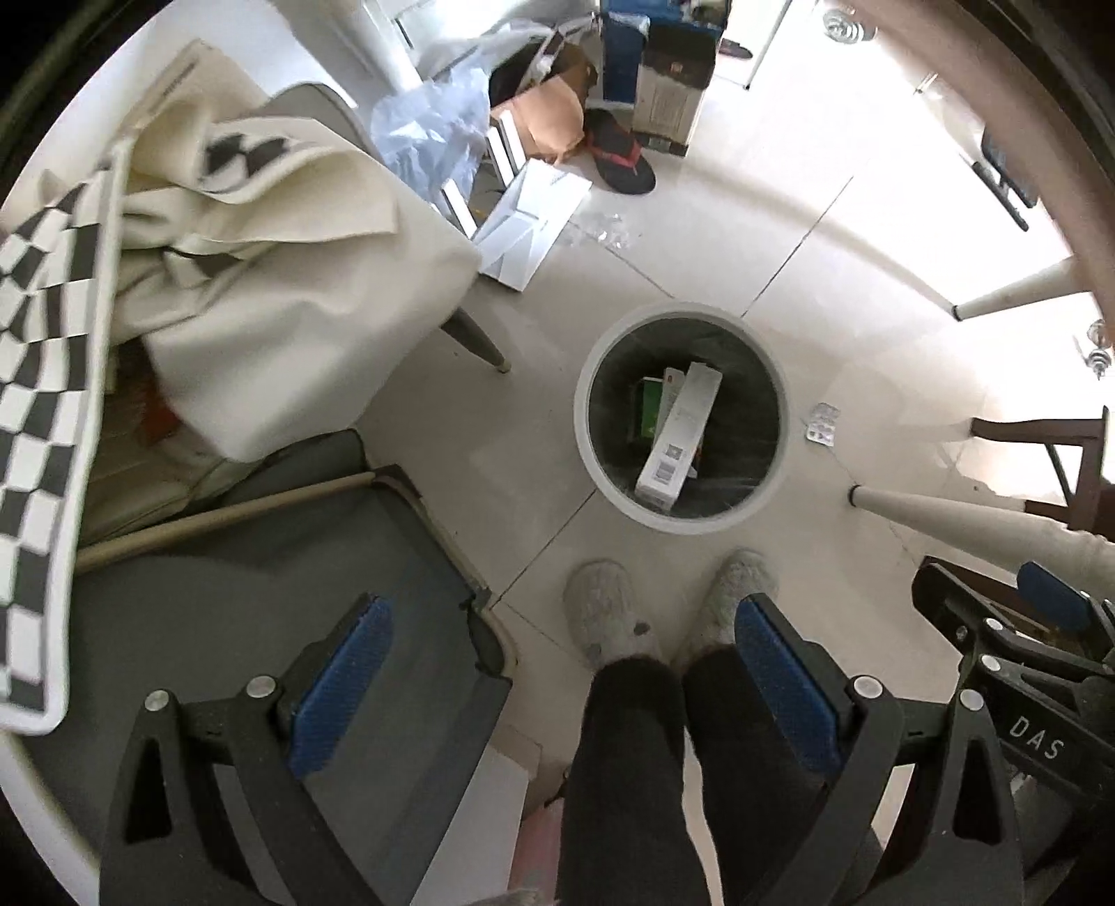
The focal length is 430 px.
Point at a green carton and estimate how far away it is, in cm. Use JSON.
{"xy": [647, 412], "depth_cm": 56.9}
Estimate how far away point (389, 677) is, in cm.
42.7
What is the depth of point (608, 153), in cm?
62.5
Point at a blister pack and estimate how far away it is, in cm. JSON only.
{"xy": [823, 424], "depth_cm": 66.7}
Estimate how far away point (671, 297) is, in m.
0.675
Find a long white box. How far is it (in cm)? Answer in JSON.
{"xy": [680, 436], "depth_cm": 47.7}
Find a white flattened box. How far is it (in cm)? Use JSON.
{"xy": [527, 227], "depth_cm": 64.5}
